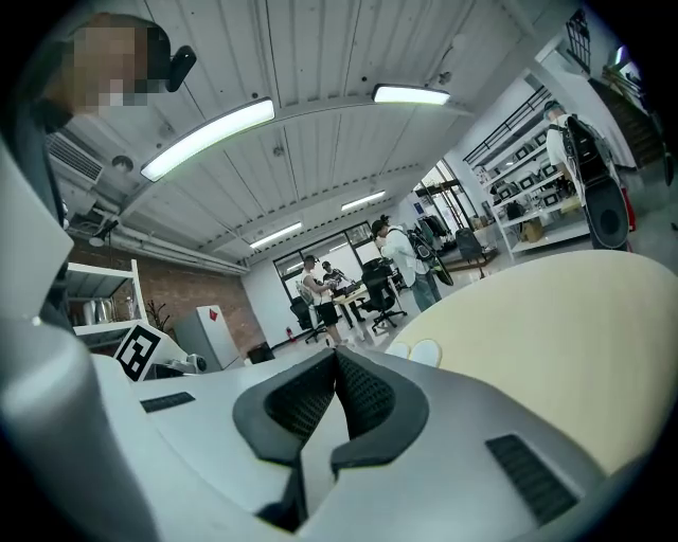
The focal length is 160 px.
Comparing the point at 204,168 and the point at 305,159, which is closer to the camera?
the point at 204,168

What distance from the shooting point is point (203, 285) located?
2865 millimetres

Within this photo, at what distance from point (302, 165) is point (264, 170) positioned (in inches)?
24.29

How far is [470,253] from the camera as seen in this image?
1.876 m

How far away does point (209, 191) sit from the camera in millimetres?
1765

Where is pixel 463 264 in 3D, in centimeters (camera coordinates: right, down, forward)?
(323.2, -12.0, 335.5)

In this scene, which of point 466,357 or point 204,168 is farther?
point 204,168

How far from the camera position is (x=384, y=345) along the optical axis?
213.7cm

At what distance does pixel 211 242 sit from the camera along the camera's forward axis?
9.574ft

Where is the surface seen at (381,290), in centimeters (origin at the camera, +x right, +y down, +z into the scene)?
(79.6, 36.0, 257.6)

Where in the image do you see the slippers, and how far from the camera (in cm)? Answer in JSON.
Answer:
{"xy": [424, 350], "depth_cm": 47.2}

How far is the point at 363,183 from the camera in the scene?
3.448 metres

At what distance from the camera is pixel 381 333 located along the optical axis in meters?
2.514

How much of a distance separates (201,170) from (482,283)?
2.775m

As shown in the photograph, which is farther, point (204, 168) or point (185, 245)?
point (185, 245)

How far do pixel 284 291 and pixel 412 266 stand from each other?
12.172 ft

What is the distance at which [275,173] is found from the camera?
7.078ft

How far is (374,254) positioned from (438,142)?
352.6cm
